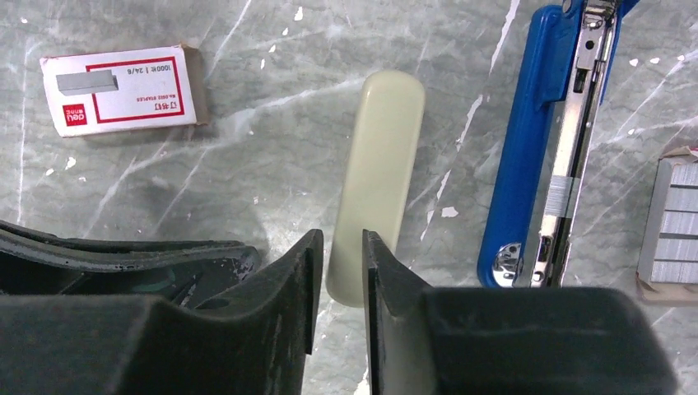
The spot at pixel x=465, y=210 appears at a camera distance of 0.196 m.
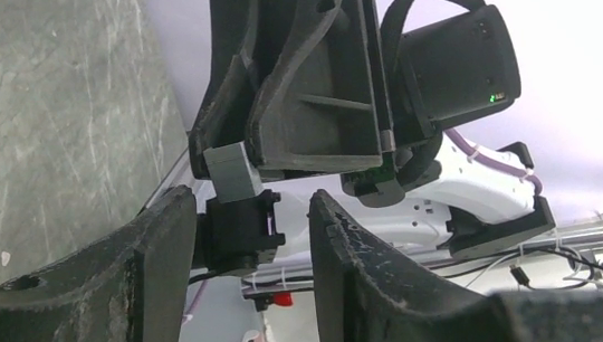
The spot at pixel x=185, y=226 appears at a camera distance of 0.128 m.
